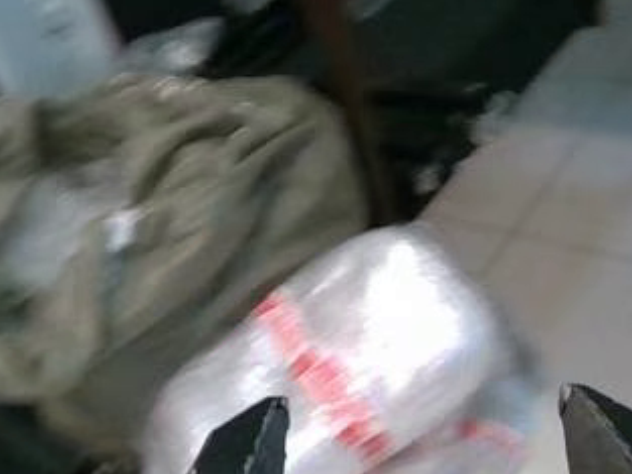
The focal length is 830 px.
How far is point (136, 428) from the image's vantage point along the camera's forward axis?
1.02 metres

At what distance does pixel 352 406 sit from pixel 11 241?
455 millimetres

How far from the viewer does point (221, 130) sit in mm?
1083

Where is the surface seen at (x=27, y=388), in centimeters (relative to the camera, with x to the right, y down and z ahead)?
(-29.9, 15.8, 85.8)

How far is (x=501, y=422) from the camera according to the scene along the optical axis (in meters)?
1.05

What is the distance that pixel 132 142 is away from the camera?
1.08 metres

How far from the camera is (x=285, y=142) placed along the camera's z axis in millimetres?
1057

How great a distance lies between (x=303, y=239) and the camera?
106.5 centimetres

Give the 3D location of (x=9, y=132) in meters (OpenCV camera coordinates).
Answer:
(-0.386, -0.130, 1.073)

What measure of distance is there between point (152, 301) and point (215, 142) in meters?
0.23

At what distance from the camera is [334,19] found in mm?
1160

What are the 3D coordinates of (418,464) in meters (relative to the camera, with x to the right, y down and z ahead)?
(0.126, 0.279, 0.984)

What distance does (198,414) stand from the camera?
925mm

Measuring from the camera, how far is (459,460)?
3.300 ft

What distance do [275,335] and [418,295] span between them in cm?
17.5

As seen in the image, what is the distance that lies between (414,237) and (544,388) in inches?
12.83

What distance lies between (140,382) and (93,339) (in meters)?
0.13

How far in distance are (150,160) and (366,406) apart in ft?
1.34
